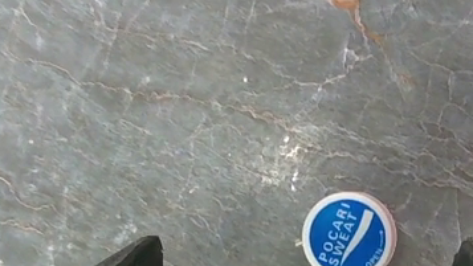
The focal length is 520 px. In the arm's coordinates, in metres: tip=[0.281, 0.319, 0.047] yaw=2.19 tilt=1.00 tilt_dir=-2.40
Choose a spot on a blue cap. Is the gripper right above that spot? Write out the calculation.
Blue cap: at (350, 228)
Where the gripper would land: (318, 250)
Gap right in the image ≈ 0.010 m
Gap up in the image ≈ 0.006 m
Image right, in the arm's axes = (cos(yaw), sin(yaw)) = (cos(2.19), sin(2.19)) = (-0.580, 0.814)
Image up, in the arm's axes = (-sin(yaw), cos(yaw)) = (-0.814, -0.580)
Move = gap right × image right + gap up × image up = 0.010 × (-0.580, 0.814) + 0.006 × (-0.814, -0.580) = (-0.011, 0.005) m
Goal = tip + move = (0.281, 0.319) + (-0.011, 0.005) = (0.270, 0.324) m
Length of the move = √((-0.011)² + 0.005²) = 0.012 m
Lined up (within 0.02 m)? 0.012 < 0.02, so yes
